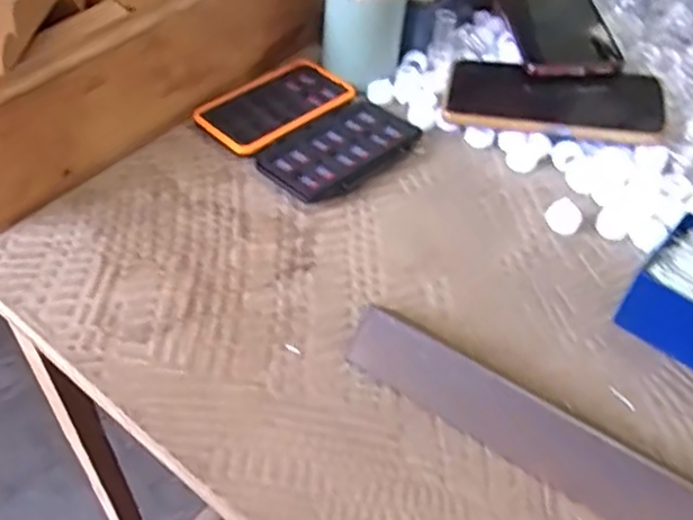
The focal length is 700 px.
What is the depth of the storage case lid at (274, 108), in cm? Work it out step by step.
Opposite edges: (211, 137), (335, 76)
Actual size ≈ 11.6 cm
Size in the image = √((335 - 211)² + (137 - 76)²) = 138 px
Distance = focal length · actual size / size in the image = 700 · 11.6 / 138 = 58.8 cm
